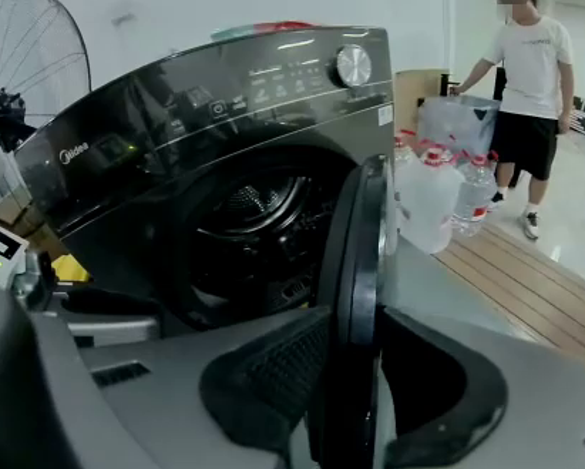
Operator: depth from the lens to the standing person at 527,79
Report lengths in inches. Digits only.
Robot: 20.6
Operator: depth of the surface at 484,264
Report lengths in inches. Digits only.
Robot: 32.1
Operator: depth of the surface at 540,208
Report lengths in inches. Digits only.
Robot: 38.5
